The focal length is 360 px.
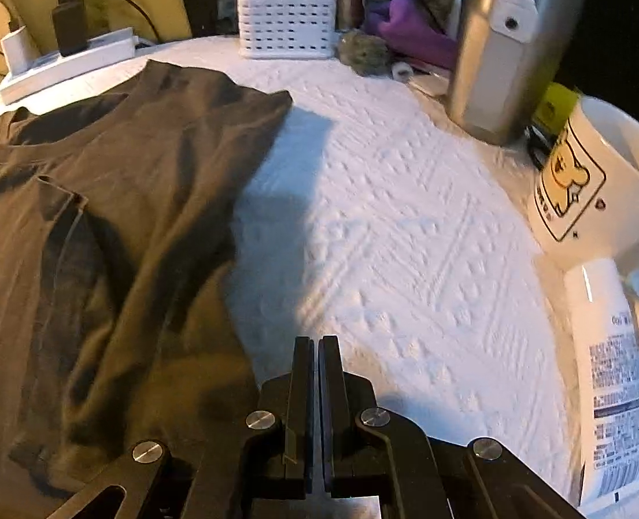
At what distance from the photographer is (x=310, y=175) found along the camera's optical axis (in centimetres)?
20.9

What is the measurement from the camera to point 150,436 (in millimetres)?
98

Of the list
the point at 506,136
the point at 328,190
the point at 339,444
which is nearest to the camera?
the point at 339,444

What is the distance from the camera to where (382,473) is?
2.51 inches

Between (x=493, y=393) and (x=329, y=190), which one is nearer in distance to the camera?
(x=493, y=393)

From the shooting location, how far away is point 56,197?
162mm

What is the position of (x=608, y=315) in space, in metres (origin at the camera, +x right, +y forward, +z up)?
(0.136, 0.124, -0.026)

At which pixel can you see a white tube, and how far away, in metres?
(606, 383), 0.113 metres

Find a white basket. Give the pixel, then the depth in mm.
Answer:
(288, 7), 276 mm

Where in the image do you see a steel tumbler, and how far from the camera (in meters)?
[508, 36], 0.165 meters

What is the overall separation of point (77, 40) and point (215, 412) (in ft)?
1.451

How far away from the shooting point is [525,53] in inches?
6.69

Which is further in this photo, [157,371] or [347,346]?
[347,346]

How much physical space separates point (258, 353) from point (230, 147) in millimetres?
115

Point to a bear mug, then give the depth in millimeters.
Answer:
[612, 186], 128 millimeters

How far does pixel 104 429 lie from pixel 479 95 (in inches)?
10.83

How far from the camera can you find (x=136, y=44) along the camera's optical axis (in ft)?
1.137

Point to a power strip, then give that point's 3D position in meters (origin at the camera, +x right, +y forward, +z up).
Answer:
(68, 65), at (-0.297, 0.297, 0.232)

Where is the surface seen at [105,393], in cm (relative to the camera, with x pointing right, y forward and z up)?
(-7.6, 10.4, -4.8)

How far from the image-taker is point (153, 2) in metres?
0.310

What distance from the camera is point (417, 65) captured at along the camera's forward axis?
300 mm

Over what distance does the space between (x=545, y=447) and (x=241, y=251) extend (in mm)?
173

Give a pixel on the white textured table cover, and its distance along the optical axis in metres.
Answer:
(403, 232), 0.186 metres
